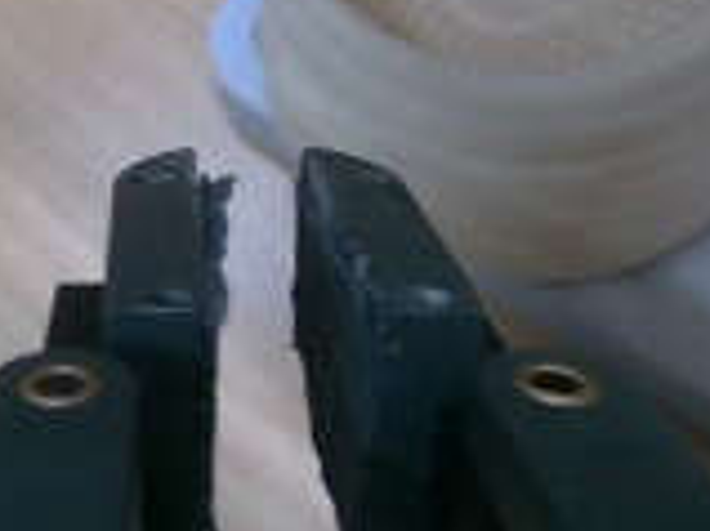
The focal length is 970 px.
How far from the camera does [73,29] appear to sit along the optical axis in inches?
8.42

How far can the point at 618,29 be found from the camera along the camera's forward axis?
15.2 cm

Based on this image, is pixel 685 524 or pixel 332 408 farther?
pixel 332 408

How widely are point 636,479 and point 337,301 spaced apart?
0.029 metres

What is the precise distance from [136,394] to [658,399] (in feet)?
0.381

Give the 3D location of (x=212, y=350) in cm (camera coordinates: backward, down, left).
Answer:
(-8.0, 0.7, 1.2)

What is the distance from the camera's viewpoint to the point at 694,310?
16.9cm

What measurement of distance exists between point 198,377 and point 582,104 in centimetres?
6.9

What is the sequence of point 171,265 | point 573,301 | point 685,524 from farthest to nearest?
point 573,301 → point 171,265 → point 685,524

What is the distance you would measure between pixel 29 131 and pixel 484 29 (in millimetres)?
102

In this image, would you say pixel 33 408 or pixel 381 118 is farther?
pixel 381 118

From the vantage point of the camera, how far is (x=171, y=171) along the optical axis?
10.7 centimetres

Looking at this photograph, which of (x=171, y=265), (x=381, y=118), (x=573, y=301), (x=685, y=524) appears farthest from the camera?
(x=573, y=301)

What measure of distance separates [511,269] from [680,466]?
0.310 feet

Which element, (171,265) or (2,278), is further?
(2,278)

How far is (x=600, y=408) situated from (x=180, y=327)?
0.104ft

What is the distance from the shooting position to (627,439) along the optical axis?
0.235 feet

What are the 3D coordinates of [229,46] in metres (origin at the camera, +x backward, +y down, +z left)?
(-0.195, -0.045, 0.026)

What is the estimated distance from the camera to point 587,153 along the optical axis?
134 mm

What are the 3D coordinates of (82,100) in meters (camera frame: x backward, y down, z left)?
(-0.205, -0.036, 0.060)

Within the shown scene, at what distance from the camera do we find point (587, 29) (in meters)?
0.153

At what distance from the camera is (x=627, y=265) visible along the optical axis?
0.545 ft

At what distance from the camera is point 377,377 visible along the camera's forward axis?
0.079 m
